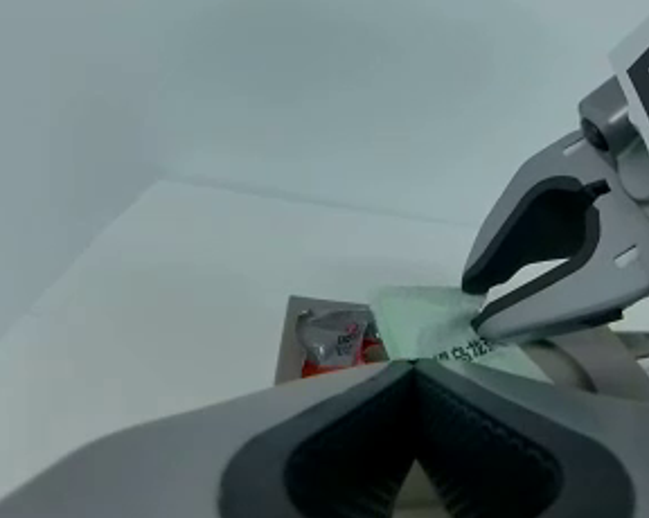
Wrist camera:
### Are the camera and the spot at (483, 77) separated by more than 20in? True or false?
False.

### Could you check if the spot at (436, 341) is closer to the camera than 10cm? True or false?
False.

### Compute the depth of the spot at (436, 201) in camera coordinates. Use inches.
Maybe 17.8in.

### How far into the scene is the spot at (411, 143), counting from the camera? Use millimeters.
Roughly 407mm from the viewpoint.

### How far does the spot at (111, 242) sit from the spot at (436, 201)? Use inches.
Around 15.5in.

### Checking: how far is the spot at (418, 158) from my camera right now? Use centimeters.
About 41.8cm.

